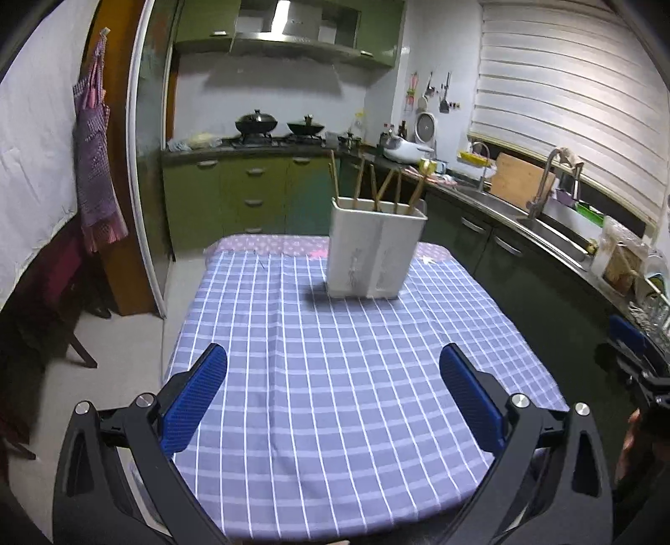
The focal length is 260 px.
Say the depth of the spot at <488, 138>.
Its depth is about 1.27 meters.
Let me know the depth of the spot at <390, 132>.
Close to 1.82 meters.
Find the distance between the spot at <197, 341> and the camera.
It's about 0.32 meters away.
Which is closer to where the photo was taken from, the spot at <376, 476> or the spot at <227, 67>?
Should be the spot at <376, 476>.
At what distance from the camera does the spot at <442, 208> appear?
Roughly 1.06 meters.
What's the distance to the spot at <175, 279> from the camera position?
Around 1.53 meters.
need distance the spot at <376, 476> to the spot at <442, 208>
About 1.10 meters, straight-line.
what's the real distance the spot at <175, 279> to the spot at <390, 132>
The distance is about 1.97 meters.
